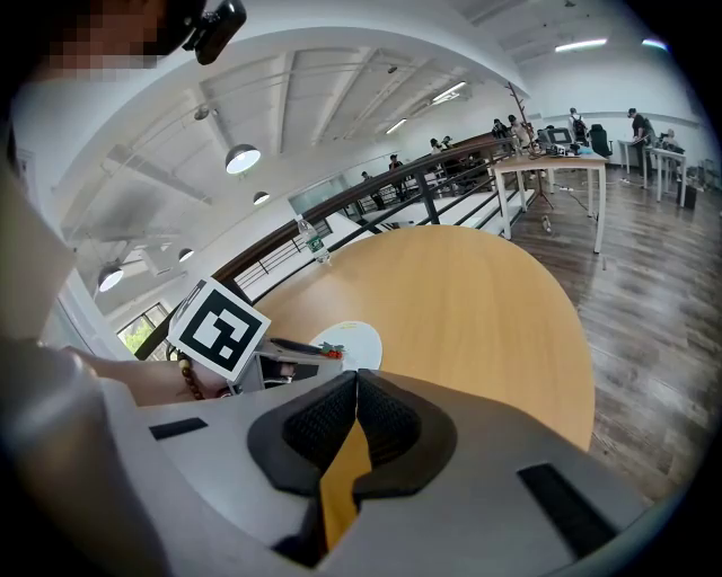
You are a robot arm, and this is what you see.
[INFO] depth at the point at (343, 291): 43.7 cm
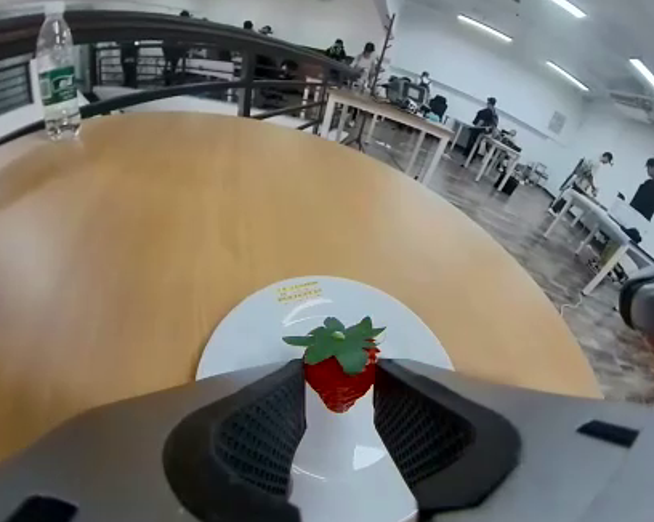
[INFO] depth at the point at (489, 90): 381.6 cm
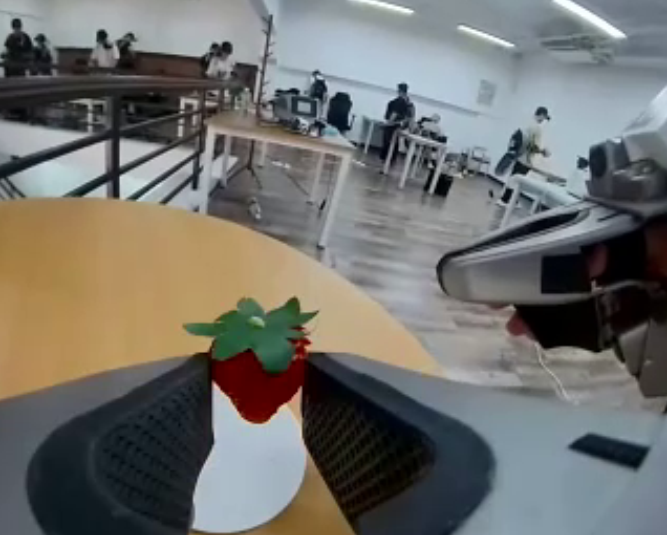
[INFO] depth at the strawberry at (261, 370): 11.3 cm
